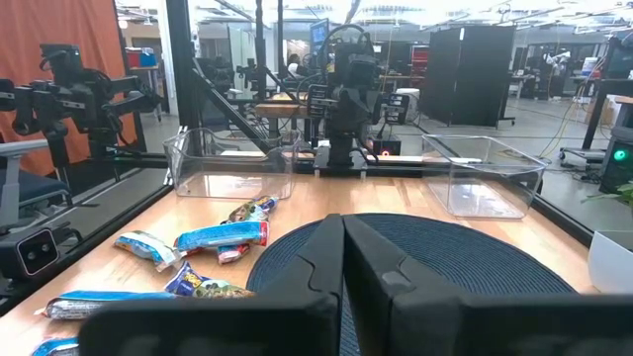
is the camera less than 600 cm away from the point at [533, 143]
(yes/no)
Yes.
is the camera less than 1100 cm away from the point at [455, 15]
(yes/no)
Yes.
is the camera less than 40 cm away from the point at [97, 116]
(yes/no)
No.
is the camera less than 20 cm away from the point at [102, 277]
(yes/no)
No.
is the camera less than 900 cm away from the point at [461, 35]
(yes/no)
Yes.
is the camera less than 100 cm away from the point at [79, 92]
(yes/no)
Yes.
